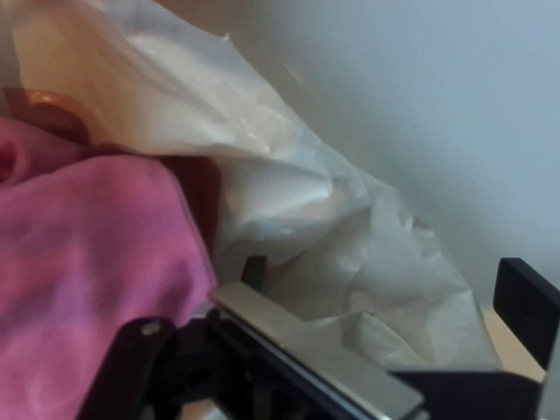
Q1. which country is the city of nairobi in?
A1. nairobi is in kenya.

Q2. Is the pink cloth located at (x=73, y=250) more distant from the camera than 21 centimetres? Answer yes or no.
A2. No

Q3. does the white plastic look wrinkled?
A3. yes, it's wrinkled

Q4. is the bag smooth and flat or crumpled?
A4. crumpled

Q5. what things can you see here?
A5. there's a pink cloth, a crinkly white plastic bag, a plain pale surface behind them and parts of a black and silver gripper.

